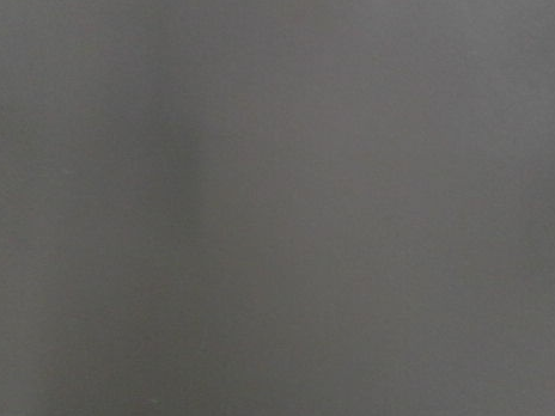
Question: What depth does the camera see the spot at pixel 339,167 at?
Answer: Estimated at 0.335 metres.

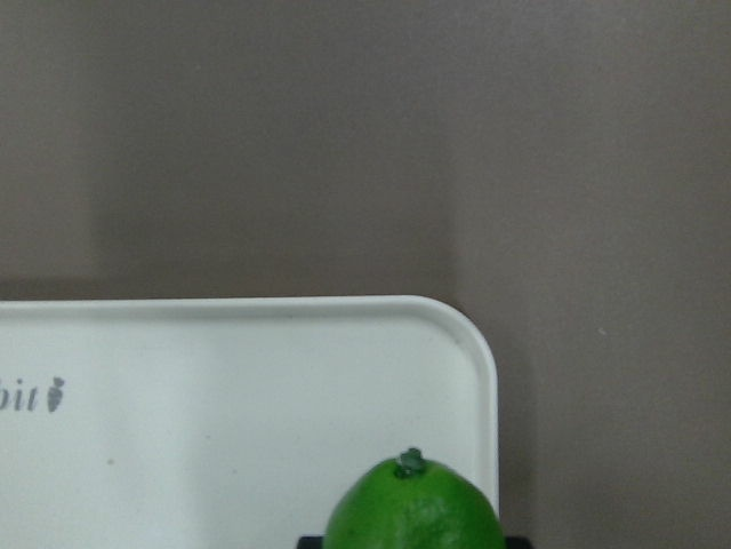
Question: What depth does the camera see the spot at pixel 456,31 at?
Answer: Estimated at 0.204 metres.

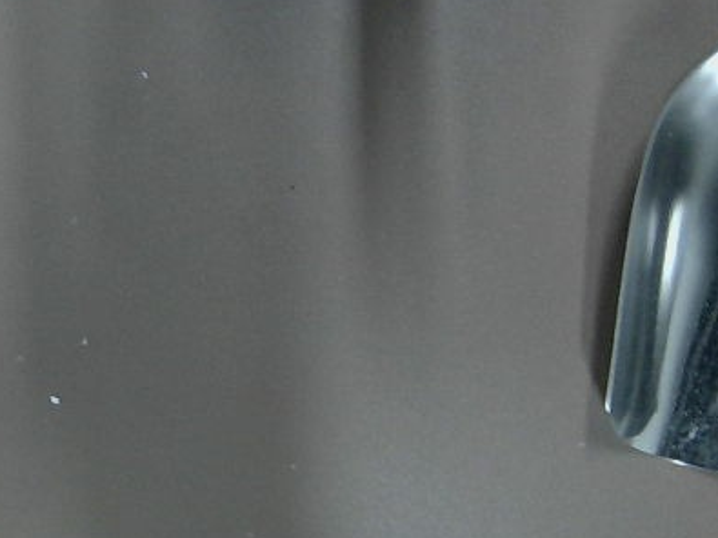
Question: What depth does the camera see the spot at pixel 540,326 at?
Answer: Estimated at 0.297 metres.

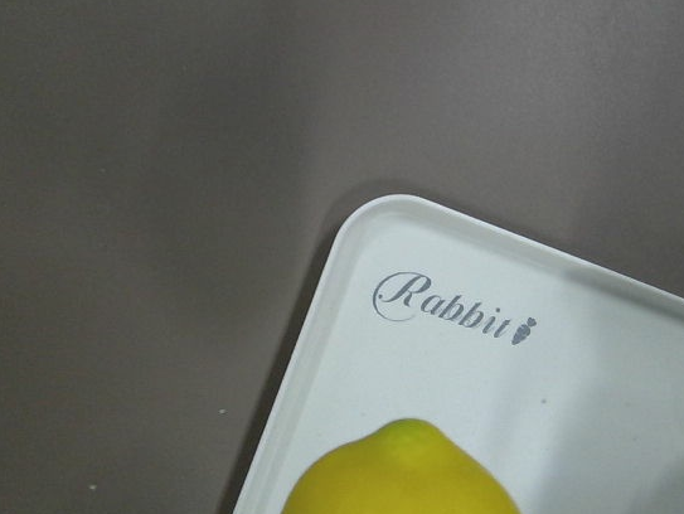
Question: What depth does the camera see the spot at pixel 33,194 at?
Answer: Estimated at 0.277 metres.

